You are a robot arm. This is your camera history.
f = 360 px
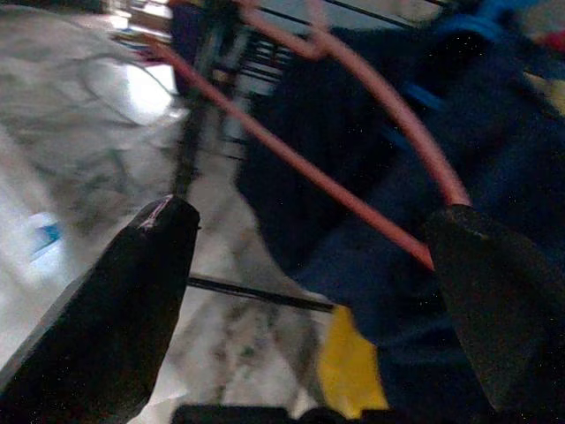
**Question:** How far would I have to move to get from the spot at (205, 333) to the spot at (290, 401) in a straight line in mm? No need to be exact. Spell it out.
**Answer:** Two hundred thirty-four millimetres

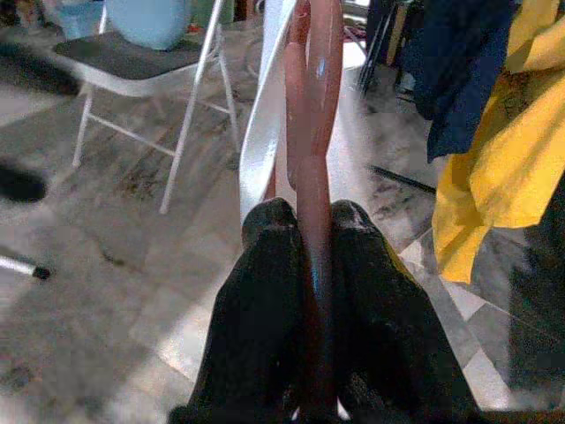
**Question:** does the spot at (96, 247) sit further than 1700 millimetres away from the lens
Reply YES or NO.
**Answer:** NO

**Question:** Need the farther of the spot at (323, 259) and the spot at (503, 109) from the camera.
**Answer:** The spot at (503, 109)

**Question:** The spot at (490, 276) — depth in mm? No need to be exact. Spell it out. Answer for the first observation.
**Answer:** Seventy-five millimetres

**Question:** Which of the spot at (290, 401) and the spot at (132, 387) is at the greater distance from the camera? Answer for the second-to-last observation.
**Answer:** The spot at (290, 401)

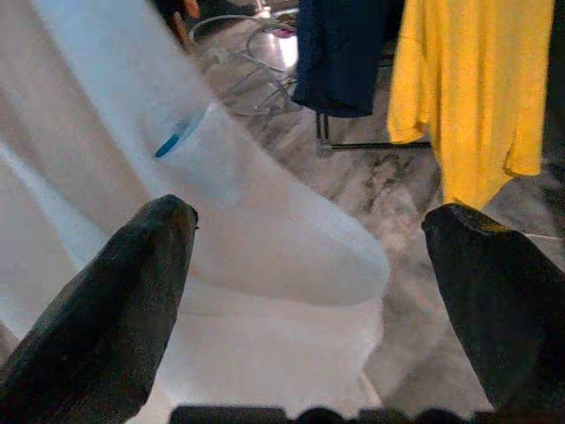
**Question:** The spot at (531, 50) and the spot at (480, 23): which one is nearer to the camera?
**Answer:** The spot at (480, 23)

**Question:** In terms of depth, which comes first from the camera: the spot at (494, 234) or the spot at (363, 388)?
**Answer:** The spot at (494, 234)

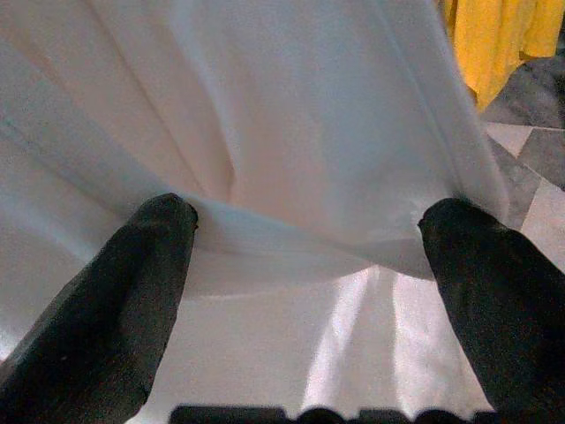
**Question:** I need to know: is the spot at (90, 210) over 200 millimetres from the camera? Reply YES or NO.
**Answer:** NO

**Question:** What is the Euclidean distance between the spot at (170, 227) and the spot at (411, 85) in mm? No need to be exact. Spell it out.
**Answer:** Sixty-three millimetres

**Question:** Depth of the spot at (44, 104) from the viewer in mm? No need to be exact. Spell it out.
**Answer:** Eighty millimetres

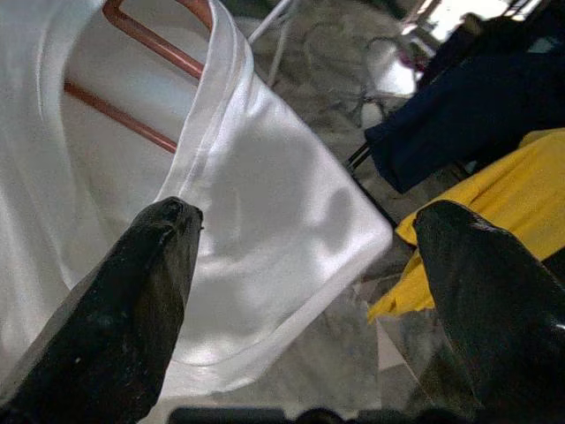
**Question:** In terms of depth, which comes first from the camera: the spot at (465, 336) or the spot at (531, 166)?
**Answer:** The spot at (465, 336)

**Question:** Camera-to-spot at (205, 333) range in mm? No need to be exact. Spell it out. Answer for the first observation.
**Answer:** Eight hundred thirteen millimetres

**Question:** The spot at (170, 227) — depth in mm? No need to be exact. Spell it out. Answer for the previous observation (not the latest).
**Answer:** Seventy-nine millimetres

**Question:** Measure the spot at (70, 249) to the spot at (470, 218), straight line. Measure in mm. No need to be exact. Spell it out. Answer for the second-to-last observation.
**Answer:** Ninety-seven millimetres

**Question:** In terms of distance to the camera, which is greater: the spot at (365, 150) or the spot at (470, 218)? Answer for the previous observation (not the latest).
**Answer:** The spot at (365, 150)

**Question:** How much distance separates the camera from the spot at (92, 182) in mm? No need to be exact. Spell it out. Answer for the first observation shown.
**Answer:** One thousand sixty-three millimetres

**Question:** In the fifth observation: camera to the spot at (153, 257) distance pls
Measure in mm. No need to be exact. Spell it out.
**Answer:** Sixty-eight millimetres

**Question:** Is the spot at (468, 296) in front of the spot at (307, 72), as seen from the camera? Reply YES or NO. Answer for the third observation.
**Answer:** YES

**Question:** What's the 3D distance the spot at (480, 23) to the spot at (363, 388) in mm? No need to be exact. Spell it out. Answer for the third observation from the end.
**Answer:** Six hundred eighty-one millimetres

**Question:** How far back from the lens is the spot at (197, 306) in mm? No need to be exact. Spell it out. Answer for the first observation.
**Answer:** Eight hundred fifty-seven millimetres

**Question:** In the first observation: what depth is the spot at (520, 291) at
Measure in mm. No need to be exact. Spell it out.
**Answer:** Sixty-seven millimetres

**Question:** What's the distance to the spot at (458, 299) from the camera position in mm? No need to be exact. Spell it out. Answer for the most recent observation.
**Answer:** Eighty millimetres

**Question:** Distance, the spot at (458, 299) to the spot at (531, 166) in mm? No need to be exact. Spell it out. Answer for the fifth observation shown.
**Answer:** Six hundred seventeen millimetres

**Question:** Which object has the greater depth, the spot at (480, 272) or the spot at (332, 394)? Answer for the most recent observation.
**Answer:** The spot at (332, 394)

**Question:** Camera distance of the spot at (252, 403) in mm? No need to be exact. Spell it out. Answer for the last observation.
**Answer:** Seven hundred eighty-five millimetres

